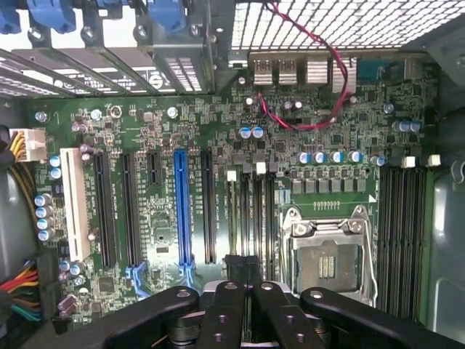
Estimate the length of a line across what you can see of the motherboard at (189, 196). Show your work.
Physical size ~ 27.0 cm
Opposite edges: (45, 206), (379, 184)
Apparent size = sqrt((379 - 45)**2 + (206 - 184)**2) = 335 px
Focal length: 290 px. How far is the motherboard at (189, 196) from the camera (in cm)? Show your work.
Distance = focal length * physical size / apparent size = 290 * 27.0 / 335 = 23.4 cm
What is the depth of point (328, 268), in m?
0.238
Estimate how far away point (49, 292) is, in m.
0.218
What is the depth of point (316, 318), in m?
0.096
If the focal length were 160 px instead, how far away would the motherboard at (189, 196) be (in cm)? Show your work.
Distance = focal length * physical size / apparent size = 160 * 27.0 / 335 = 12.9 cm
